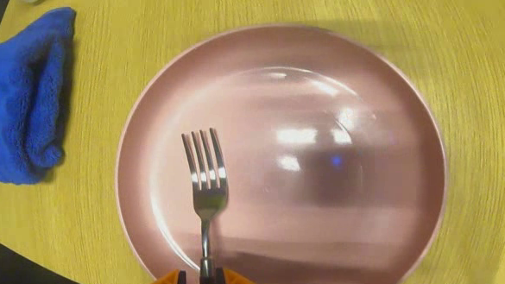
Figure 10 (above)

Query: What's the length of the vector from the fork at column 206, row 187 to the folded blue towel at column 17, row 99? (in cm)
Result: 16.9 cm
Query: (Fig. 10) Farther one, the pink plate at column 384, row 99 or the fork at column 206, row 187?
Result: The fork
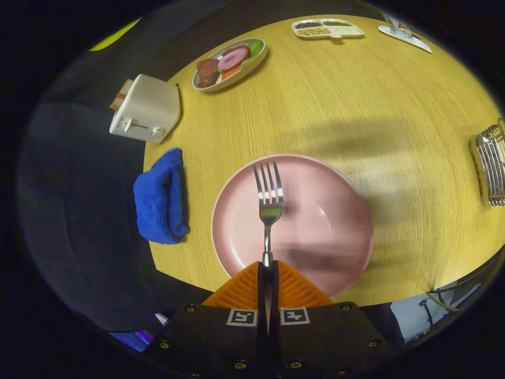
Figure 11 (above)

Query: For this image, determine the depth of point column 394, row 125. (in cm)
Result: 13.5 cm
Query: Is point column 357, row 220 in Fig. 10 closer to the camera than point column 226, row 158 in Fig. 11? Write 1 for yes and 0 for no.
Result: 1
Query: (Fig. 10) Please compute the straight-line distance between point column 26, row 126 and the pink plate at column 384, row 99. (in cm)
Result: 25.6 cm
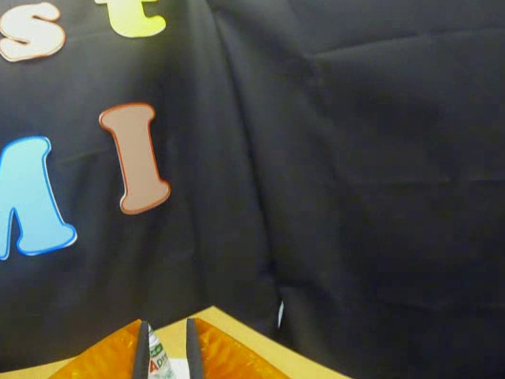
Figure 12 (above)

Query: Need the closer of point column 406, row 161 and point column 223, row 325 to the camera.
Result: Point column 406, row 161
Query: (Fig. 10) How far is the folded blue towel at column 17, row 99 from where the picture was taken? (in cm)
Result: 16.3 cm
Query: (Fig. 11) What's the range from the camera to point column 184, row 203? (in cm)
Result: 29.8 cm
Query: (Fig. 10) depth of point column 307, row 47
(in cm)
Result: 15.0 cm
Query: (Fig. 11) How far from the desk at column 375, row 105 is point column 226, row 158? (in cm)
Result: 22.6 cm
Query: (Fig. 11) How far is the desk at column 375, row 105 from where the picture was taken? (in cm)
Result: 14.7 cm
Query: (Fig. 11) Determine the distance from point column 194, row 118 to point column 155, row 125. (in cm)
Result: 9.0 cm
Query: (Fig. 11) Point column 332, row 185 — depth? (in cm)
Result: 15.7 cm
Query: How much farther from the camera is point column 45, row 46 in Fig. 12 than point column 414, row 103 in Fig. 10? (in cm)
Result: 47.4 cm
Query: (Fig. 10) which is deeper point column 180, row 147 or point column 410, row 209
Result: Point column 180, row 147
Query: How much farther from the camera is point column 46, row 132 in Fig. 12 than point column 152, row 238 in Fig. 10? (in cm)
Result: 46.2 cm
